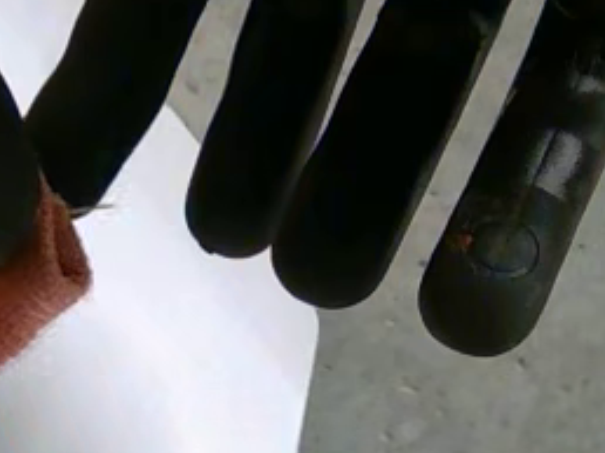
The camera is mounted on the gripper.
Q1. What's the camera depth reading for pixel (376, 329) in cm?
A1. Seen from the camera, pixel (376, 329) lies at a depth of 59.6 centimeters.

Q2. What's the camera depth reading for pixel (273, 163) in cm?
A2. Seen from the camera, pixel (273, 163) lies at a depth of 14.0 centimeters.

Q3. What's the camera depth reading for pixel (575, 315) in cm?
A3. Seen from the camera, pixel (575, 315) lies at a depth of 58.6 centimeters.

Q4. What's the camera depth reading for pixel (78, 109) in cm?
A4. Seen from the camera, pixel (78, 109) lies at a depth of 13.7 centimeters.

